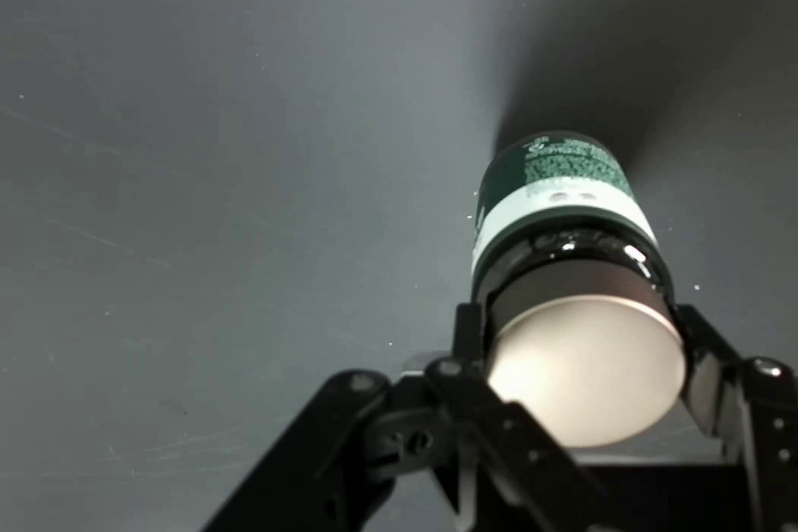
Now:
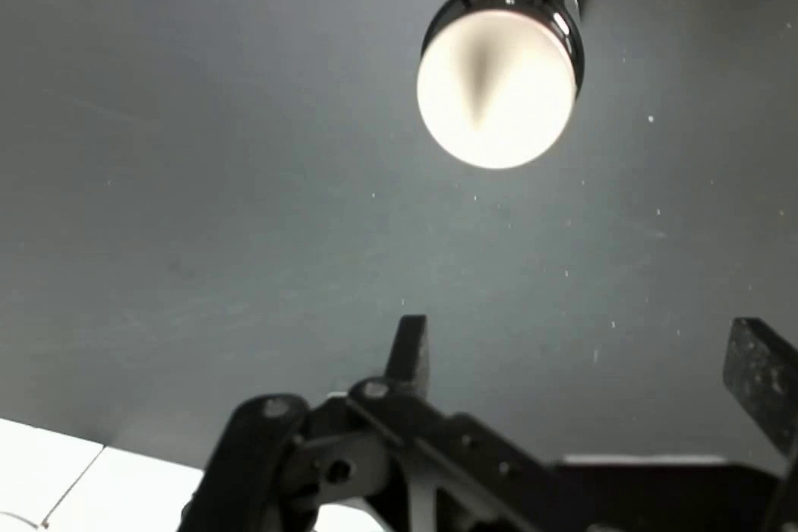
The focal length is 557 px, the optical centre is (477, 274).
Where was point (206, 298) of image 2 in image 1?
[197, 433]
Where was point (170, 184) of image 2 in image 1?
[172, 318]
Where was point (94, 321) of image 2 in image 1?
[72, 448]
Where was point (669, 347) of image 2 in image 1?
hidden
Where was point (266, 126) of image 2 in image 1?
[281, 269]
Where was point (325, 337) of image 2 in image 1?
hidden
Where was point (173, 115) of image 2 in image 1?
[183, 252]
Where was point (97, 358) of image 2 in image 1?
[70, 486]
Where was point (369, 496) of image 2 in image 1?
on the gripper
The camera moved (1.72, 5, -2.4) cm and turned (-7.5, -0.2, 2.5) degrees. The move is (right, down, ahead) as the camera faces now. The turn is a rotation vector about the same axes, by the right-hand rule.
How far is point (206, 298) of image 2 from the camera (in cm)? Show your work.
Same point in image 1: (197, 433)
Lens distortion: small
Corrected for the turn = (197, 433) rotated by (7.5, 0.2, -2.5) degrees = (213, 368)
Disparity in y = 368 - 298 = 70 px
Pixels from centre = 368 - 274 = 94 px
Depth = (focal length * move down - pixels from centre * move ahead) / disparity = (557 * 5 - 94 * (-2.4)) / 70 = (2785 - (-225.6)) / 70 = 3010.6 / 70 = 43.0 cm
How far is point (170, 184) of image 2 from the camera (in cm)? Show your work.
Same point in image 1: (172, 318)
Lens distortion: small
Corrected for the turn = (172, 318) rotated by (7.5, 0.2, -2.5) degrees = (176, 258)
Disparity in y = 258 - 184 = 74 px
Pixels from centre = 258 - 274 = -16 px
Depth = (focal length * move down - pixels from centre * move ahead) / disparity = (557 * 5 - (-16) * (-2.4)) / 74 = (2785 - 38.4) / 74 = 2746.6 / 74 = 37.1 cm
